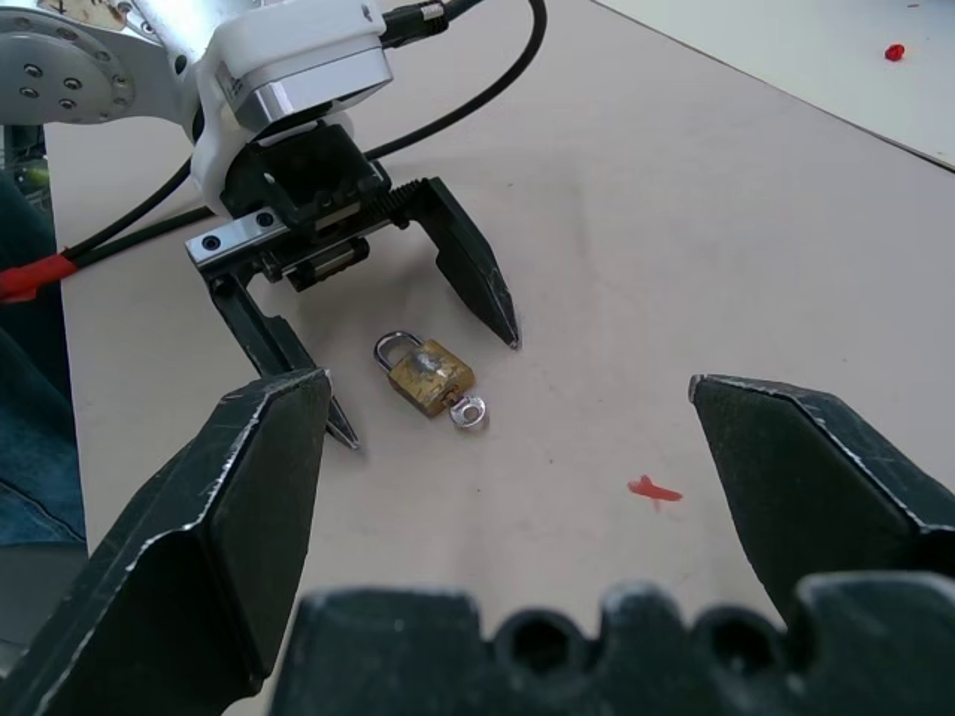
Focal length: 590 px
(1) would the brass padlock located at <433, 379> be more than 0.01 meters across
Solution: yes
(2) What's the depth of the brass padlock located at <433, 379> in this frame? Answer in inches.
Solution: approximately 8.4 inches
